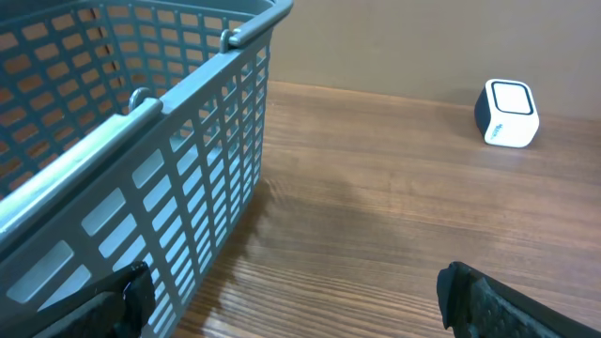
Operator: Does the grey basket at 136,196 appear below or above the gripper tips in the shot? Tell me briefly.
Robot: The grey basket at 136,196 appears above the gripper tips in the shot.
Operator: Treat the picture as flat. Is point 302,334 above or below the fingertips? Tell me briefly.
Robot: Point 302,334 appears below the fingertips in the picture.
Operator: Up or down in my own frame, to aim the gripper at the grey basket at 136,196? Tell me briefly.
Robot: Go down.
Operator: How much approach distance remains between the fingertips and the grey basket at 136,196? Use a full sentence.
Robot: The forward distance from the fingertips along the approach axis to the grey basket at 136,196 is 3.4 inches.
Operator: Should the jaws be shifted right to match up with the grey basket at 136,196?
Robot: Nope.
